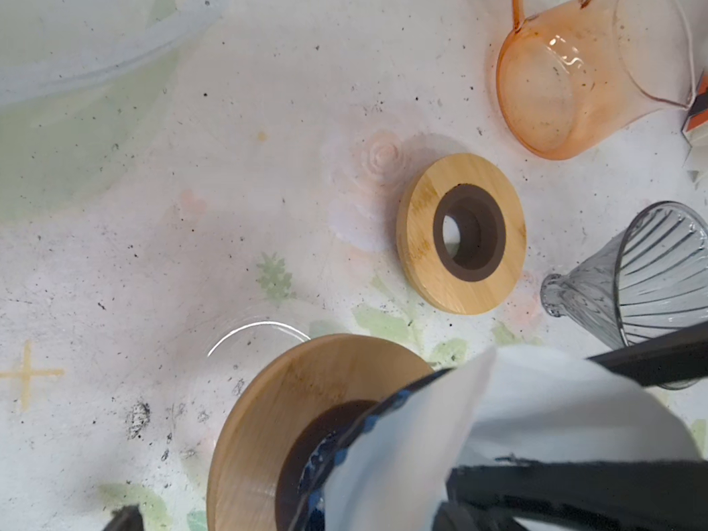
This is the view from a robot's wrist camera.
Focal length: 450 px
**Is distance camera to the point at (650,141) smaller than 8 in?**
no

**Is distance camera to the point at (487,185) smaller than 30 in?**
yes

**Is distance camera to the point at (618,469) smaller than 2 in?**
no

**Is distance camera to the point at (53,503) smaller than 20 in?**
yes

